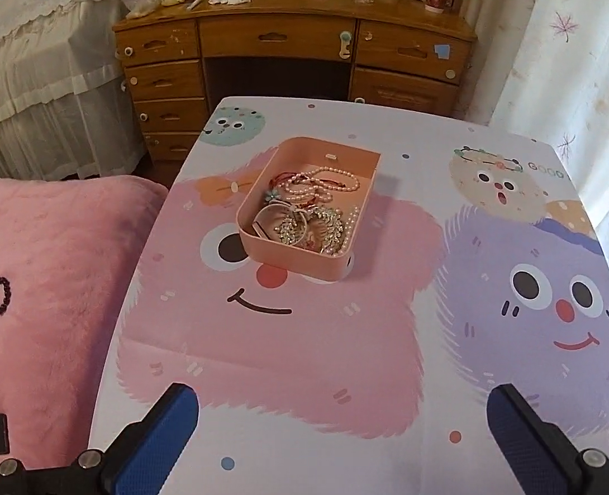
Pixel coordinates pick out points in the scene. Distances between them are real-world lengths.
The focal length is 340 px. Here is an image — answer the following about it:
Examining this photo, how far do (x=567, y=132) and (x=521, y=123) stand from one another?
0.13m

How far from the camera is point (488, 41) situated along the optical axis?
2.371 feet

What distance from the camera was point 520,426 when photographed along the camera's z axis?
0.07m

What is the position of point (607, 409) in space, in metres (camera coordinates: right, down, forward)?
(0.364, 0.190, 0.258)

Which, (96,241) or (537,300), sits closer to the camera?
(537,300)

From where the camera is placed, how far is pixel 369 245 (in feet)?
1.32

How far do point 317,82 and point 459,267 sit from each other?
91.3 cm

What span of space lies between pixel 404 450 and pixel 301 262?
0.21 m

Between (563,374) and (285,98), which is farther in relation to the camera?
(285,98)

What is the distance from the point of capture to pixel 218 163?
0.49 meters

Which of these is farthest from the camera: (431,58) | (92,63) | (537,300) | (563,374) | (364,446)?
(92,63)

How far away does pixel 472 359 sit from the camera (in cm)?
31.4

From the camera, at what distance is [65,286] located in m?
0.53

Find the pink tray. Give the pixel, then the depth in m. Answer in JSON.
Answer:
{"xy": [297, 256], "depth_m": 0.353}

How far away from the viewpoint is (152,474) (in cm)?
7.3

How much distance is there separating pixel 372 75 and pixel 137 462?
110.3 cm

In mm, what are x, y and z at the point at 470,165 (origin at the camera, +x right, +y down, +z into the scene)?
(262, -139, 498)

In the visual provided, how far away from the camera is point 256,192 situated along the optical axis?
0.40 meters
